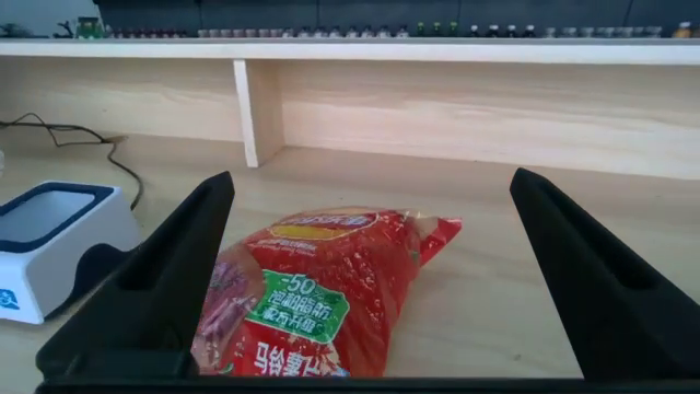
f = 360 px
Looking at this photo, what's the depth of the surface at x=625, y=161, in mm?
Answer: Roughly 472 mm from the viewpoint.
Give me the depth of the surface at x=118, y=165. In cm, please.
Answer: Roughly 55.6 cm from the viewpoint.
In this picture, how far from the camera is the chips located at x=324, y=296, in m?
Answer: I'd say 0.191 m.
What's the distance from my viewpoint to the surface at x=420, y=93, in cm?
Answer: It's about 51.9 cm away.
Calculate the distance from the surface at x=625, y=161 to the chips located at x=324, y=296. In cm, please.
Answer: Around 48.6 cm.
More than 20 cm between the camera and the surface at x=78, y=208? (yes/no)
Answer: yes
